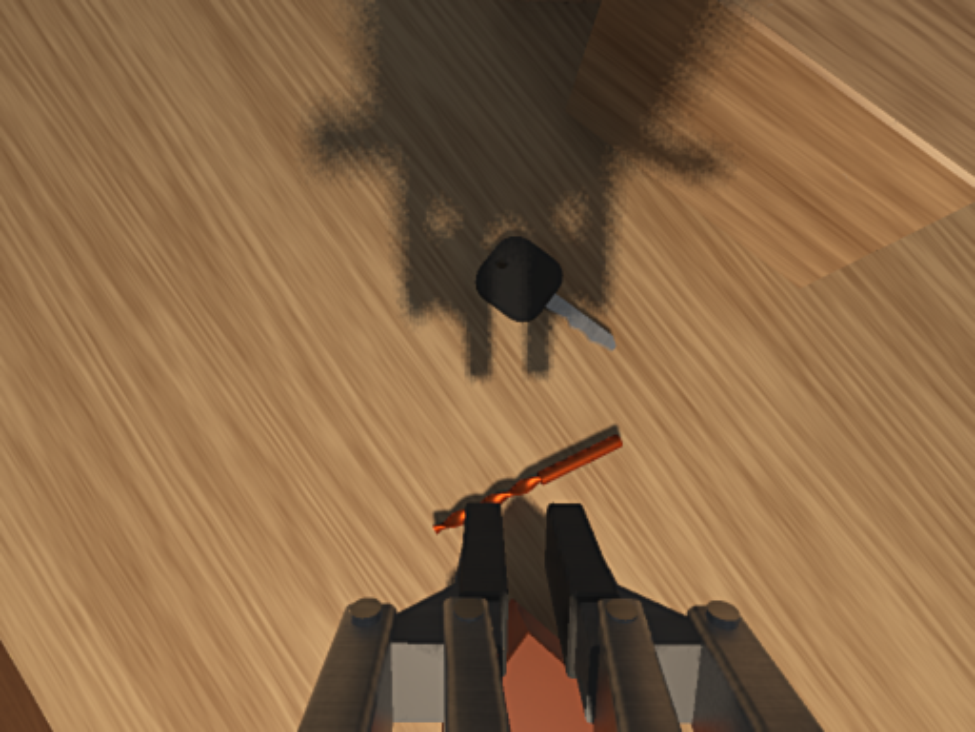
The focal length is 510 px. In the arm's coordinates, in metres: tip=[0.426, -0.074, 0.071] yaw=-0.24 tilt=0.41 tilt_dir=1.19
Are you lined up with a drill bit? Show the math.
Drill bit: pixel (541, 477)
Where the gripper would land: (499, 513)
Offset right in the picture ≈ 0.013 m
Offset up in the picture ≈ 0.011 m
Picture right, in the arm's axes = (cos(yaw), sin(yaw)) = (cos(-0.24), sin(-0.24)) = (0.971, -0.238)
Picture up, in the arm's axes = (-sin(yaw), cos(yaw)) = (0.238, 0.971)
Move = offset right · picture right + offset up · picture up = 0.013 · (0.971, -0.238) + 0.011 · (0.238, 0.971) = (0.015, 0.008) m
Target = tip + move = (0.426, -0.074) + (0.015, 0.008) = (0.441, -0.066) m
Distance to move = √(0.015² + 0.008²) = 0.017 m
Lined up (within 0.02 m)? 0.017 < 0.02, so yes
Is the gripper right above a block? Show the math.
Block: pixel (791, 117)
Where the gripper would land: (499, 513)
Offset right in the picture ≈ 0.073 m
Offset up in the picture ≈ 0.107 m
Picture right, in the arm's axes = (cos(yaw), sin(yaw)) = (cos(-0.24), sin(-0.24)) = (0.971, -0.238)
Picture up, in the arm's axes = (-sin(yaw), cos(yaw)) = (0.238, 0.971)
Move = offset right · picture right + offset up · picture up = 0.073 · (0.971, -0.238) + 0.107 · (0.238, 0.971) = (0.096, 0.087) m
Target = tip + move = (0.426, -0.074) + (0.096, 0.087) = (0.522, 0.013) m
Distance to move = √(0.096² + 0.087²) = 0.130 m
Lined up (within 0.02 m)? 0.130 ≥ 0.02, so no
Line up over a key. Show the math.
Key: pixel (532, 288)
Where the gripper would land: (499, 513)
Offset right in the picture ≈ 0.011 m
Offset up in the picture ≈ 0.075 m
Picture right, in the arm's axes = (cos(yaw), sin(yaw)) = (cos(-0.24), sin(-0.24)) = (0.971, -0.238)
Picture up, in the arm's axes = (-sin(yaw), cos(yaw)) = (0.238, 0.971)
Move = offset right · picture right + offset up · picture up = 0.011 · (0.971, -0.238) + 0.075 · (0.238, 0.971) = (0.029, 0.070) m
Target = tip + move = (0.426, -0.074) + (0.029, 0.070) = (0.455, -0.004) m
Distance to move = √(0.029² + 0.070²) = 0.076 m
Lined up already (within 0.02 m)? 0.076 ≥ 0.02, so no
